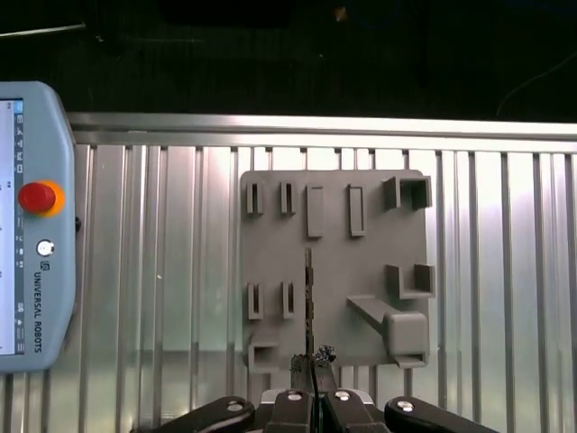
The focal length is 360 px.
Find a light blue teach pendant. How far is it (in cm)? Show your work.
Location: (32, 226)
Edge pixels: (38, 81), (38, 370)
Size in pixels = 370 − 81 = 289 px
True size ≈ 29.2 cm
Distance = focal length × true size ÷ size in pixels = 360 × 29.2 ÷ 289 = 36.4 cm
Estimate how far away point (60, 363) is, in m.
0.385
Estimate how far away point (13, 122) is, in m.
0.360
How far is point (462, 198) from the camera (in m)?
0.414
